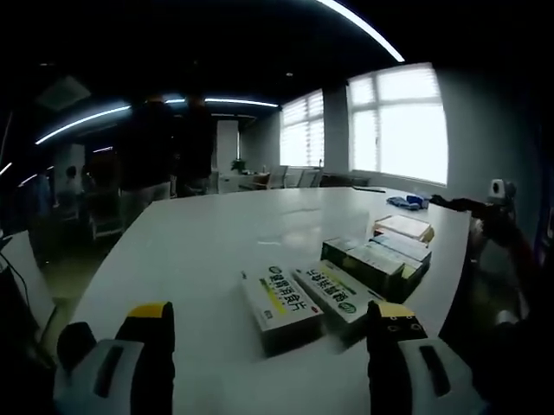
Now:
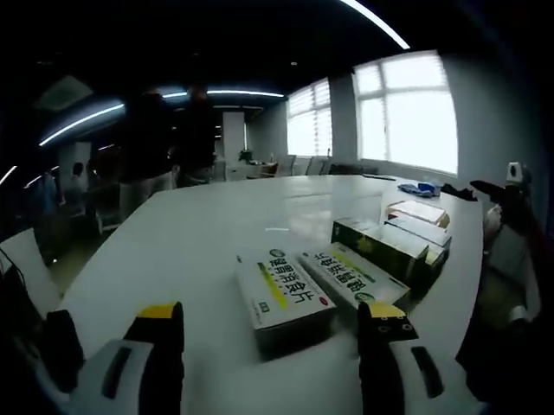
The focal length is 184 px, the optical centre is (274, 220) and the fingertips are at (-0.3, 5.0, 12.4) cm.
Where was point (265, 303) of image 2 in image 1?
[269, 311]
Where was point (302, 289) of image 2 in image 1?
[297, 300]
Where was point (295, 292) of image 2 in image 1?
[292, 302]
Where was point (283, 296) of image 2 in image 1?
[282, 306]
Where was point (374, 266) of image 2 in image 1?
[356, 281]
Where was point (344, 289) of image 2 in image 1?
[330, 299]
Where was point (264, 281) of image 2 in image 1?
[266, 294]
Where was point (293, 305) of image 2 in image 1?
[290, 312]
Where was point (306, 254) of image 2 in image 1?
[299, 271]
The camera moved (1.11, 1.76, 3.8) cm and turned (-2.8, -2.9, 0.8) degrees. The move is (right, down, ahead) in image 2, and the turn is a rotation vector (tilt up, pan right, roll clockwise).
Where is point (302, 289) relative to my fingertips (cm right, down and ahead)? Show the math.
In image 1: (297, 300)
Lens distortion: small
Corrected for the turn = (297, 300) rotated by (2.8, 2.9, -0.8) degrees = (307, 290)
Disparity in x = 307 - 302 = 5 px, too small to triangulate
Depth: about 14.9 cm
Right of the camera: about 2.4 cm
Down from the camera: about 6.0 cm
From the fingertips = (right, down, depth) - fingertips = (2.4, 6.0, 14.9) - (-0.3, 5.0, 12.4) = (2.7, 1.0, 2.5) cm
Between the fingers? no
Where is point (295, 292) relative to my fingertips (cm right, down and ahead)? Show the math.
In image 1: (292, 302)
Lens distortion: small
Corrected for the turn = (292, 302) rotated by (2.8, 2.9, -0.8) degrees = (302, 292)
Disparity in x = 302 - 295 = 7 px, too small to triangulate
Depth: about 14.6 cm
Right of the camera: about 1.8 cm
Down from the camera: about 6.1 cm
From the fingertips = (right, down, depth) - fingertips = (1.8, 6.1, 14.6) - (-0.3, 5.0, 12.4) = (2.1, 1.1, 2.2) cm
Between the fingers? no
